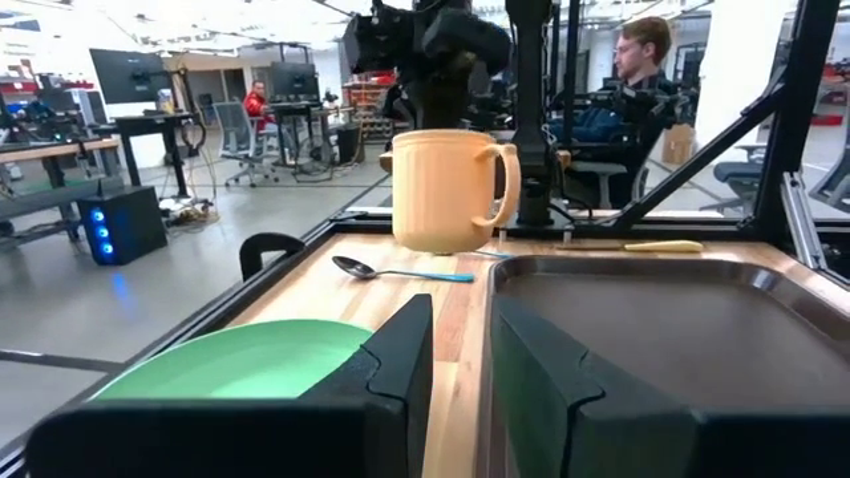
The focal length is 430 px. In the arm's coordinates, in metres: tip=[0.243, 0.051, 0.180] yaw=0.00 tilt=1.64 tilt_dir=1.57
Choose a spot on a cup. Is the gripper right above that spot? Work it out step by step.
Cup: pixel (444, 158)
Spot straight below the gripper: below the picture
Gap right in the picture ≈ 0.002 m
Gap up in the picture ≈ 0.219 m
Picture right, in the arm's axes = (cos(yaw), sin(yaw)) = (cos(0.00), sin(0.00)) = (1.000, 0.000)
Picture up, in the arm's axes = (-sin(yaw), cos(yaw)) = (0.000, 1.000)
Move = gap right · picture right + gap up · picture up = 0.002 · (1.000, 0.000) + 0.219 · (0.000, 1.000) = (0.002, 0.219) m
Goal = tip + move = (0.243, 0.051) + (0.002, 0.219) = (0.245, 0.270) m
Distance to move = √(0.002² + 0.219²) = 0.219 m
Lined up (within 0.02 m)? 0.219 ≥ 0.02, so no
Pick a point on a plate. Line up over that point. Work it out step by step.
Plate: pixel (258, 360)
Spot straight below the gripper: below the picture
Gap right in the picture ≈ -0.180 m
Gap up in the picture ≈ 0.259 m
Picture right, in the arm's axes = (cos(yaw), sin(yaw)) = (cos(0.00), sin(0.00)) = (1.000, 0.000)
Picture up, in the arm's axes = (-sin(yaw), cos(yaw)) = (0.000, 1.000)
Move = gap right · picture right + gap up · picture up = -0.180 · (1.000, 0.000) + 0.259 · (0.000, 1.000) = (-0.180, 0.259) m
Goal = tip + move = (0.243, 0.051) + (-0.180, 0.259) = (0.063, 0.310) m
Distance to move = √((-0.180)² + 0.259²) = 0.315 m
Lined up already (within 0.02 m)? 0.315 ≥ 0.02, so no
